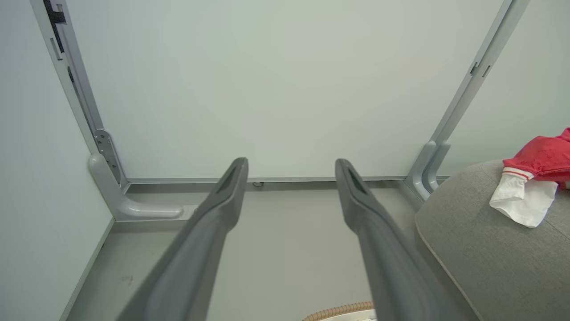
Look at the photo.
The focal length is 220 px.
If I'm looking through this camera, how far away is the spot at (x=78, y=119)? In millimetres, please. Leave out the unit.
375
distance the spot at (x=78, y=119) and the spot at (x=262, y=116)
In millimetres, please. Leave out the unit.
370
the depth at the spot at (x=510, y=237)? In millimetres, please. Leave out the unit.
360
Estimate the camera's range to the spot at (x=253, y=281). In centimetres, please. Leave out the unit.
50.8
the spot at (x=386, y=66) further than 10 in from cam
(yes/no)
yes
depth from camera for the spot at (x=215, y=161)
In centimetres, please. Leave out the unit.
62.2
